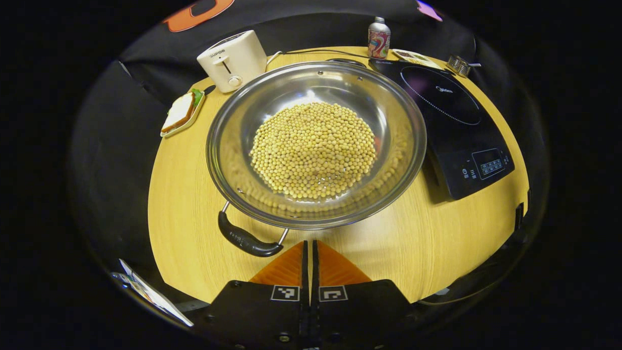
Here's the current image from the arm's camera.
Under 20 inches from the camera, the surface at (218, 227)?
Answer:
Yes.
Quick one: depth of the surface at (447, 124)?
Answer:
6.5 inches.
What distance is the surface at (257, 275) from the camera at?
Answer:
3.3 inches.
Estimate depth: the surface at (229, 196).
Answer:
6.0 inches.
